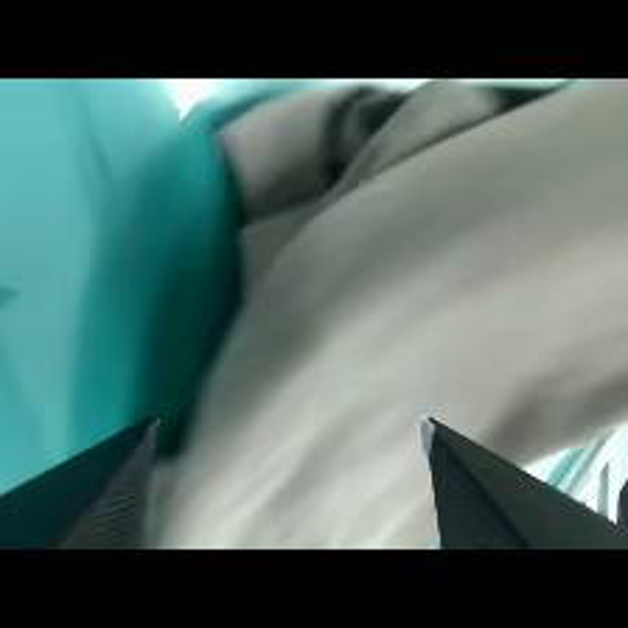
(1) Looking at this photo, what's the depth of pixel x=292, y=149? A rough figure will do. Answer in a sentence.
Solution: The distance from the camera to pixel x=292, y=149 is 269 millimeters.
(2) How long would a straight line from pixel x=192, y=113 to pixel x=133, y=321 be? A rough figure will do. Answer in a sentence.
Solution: Pixel x=192, y=113 and pixel x=133, y=321 sit about 75 millimeters from each other.
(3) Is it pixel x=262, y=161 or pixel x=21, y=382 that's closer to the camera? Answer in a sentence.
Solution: In this photo, of pixel x=262, y=161 and pixel x=21, y=382, the one closer to the camera is pixel x=21, y=382.
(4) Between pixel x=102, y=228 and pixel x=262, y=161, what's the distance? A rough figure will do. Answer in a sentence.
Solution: Pixel x=102, y=228 and pixel x=262, y=161 are 72 millimeters apart.
